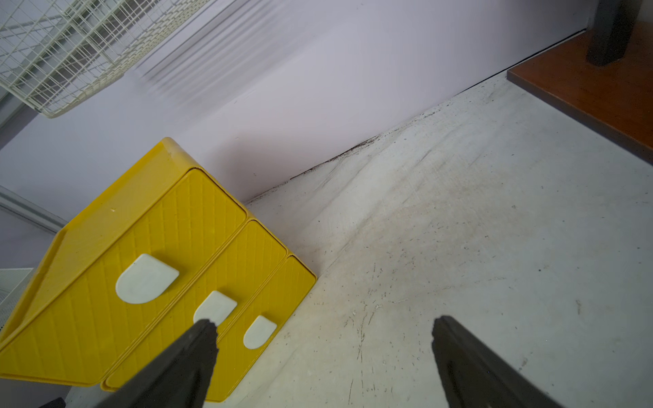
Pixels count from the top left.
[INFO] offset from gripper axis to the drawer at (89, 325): 17.7cm left; 6.9cm down
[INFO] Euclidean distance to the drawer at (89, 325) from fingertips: 19.7cm
